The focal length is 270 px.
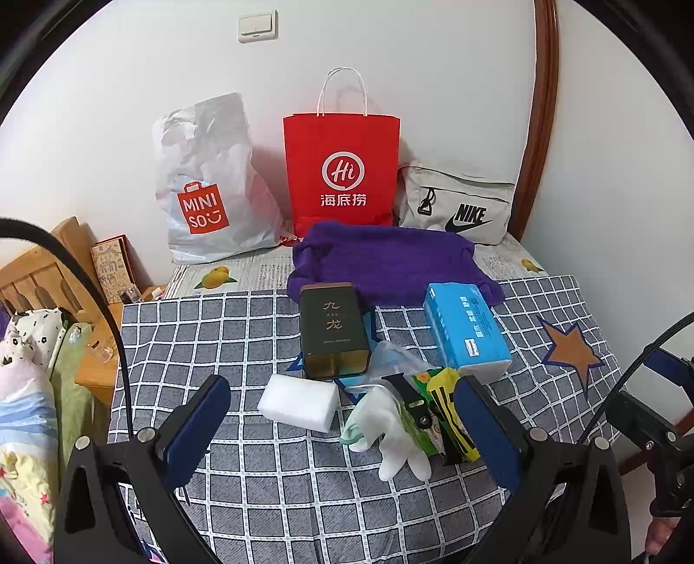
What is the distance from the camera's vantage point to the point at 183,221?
43.4 cm

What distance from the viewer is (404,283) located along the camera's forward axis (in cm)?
47.5

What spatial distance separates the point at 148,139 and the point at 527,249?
1.22 metres

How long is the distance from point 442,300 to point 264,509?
36.5 cm

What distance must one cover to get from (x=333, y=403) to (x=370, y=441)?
0.196 feet

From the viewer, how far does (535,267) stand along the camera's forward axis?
566 millimetres

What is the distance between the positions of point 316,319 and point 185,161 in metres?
0.35

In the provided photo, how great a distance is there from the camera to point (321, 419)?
0.844ft

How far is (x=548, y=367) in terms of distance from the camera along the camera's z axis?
0.34 m

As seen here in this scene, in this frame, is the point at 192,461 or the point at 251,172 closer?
the point at 192,461

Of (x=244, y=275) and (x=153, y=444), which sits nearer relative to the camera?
(x=153, y=444)

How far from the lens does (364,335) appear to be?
32.3cm

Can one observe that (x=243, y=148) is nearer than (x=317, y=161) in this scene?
Yes

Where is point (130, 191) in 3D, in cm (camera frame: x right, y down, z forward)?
(-60.0, -31.0, 52.7)

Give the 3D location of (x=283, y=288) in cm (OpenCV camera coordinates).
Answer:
(-10.6, -2.3, 47.3)

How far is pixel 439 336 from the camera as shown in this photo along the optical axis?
370mm

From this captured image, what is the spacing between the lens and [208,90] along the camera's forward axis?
0.42m

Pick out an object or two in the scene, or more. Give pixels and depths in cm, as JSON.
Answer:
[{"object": "yellow-green tissue pack", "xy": [444, 388], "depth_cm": 25.8}, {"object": "dark green tin", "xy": [334, 330], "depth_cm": 32.4}, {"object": "purple towel", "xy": [390, 260], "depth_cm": 53.3}, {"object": "white glove", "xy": [398, 434], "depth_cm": 23.5}, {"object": "grey Nike bag", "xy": [459, 204], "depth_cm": 55.3}, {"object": "Miniso plastic bag", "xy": [208, 187], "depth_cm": 39.0}]
